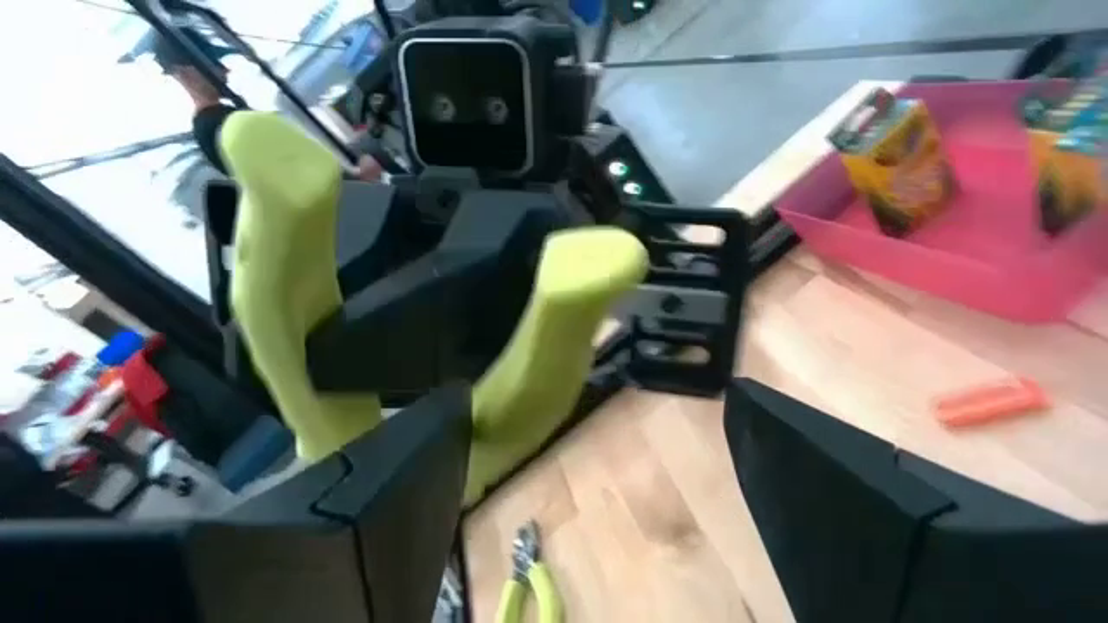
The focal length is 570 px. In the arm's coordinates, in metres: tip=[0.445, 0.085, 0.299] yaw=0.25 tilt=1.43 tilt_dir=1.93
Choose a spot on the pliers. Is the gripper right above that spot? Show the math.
Pliers: at (532, 577)
Where the gripper would land: (605, 403)
Offset right in the image ≈ -0.263 m
Offset up in the image ≈ 0.218 m (measured parallel to the ground, though from here the point appears below the landing spot)
Image right, in the arm's axes = (cos(yaw), sin(yaw)) = (cos(0.25), sin(0.25)) = (0.969, 0.247)
Image up, in the arm's axes = (-sin(yaw), cos(yaw)) = (-0.247, 0.969)
Move = offset right × image right + offset up × image up = -0.263 × (0.969, 0.247) + 0.218 × (-0.247, 0.969) = (-0.309, 0.146) m
New position = tip + move = (0.445, 0.085) + (-0.309, 0.146) = (0.136, 0.231) m
Distance to move = √((-0.309)² + 0.146²) = 0.342 m
Lined up (within 0.02 m)? 0.342 ≥ 0.02, so no
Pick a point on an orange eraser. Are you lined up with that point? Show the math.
Orange eraser: at (1013, 397)
Where the gripper would land: (605, 403)
Offset right in the image ≈ 0.119 m
Offset up in the image ≈ 0.187 m
Image right, in the arm's axes = (cos(yaw), sin(yaw)) = (cos(0.25), sin(0.25)) = (0.969, 0.247)
Image up, in the arm's axes = (-sin(yaw), cos(yaw)) = (-0.247, 0.969)
Move = offset right × image right + offset up × image up = 0.119 × (0.969, 0.247) + 0.187 × (-0.247, 0.969) = (0.069, 0.211) m
New position = tip + move = (0.445, 0.085) + (0.069, 0.211) = (0.514, 0.296) m
Distance to move = √(0.069² + 0.211²) = 0.222 m
Lined up (within 0.02 m)? 0.222 ≥ 0.02, so no
